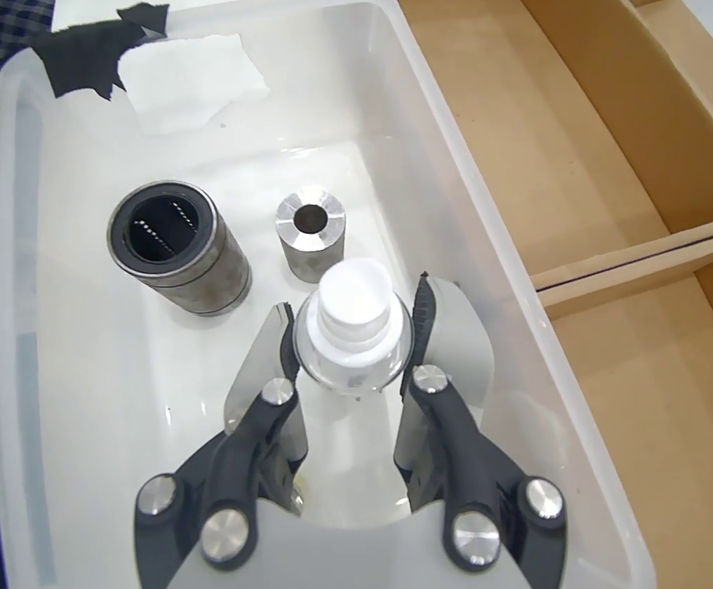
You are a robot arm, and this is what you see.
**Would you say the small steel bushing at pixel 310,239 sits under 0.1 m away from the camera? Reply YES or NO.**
NO

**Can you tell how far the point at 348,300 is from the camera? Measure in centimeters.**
approximately 8.6 cm

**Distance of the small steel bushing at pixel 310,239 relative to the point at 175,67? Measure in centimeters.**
approximately 11.7 cm

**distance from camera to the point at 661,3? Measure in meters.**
approximately 0.362 m

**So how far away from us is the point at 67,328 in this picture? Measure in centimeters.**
approximately 16.7 cm

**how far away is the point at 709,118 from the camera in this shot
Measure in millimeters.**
approximately 202 mm

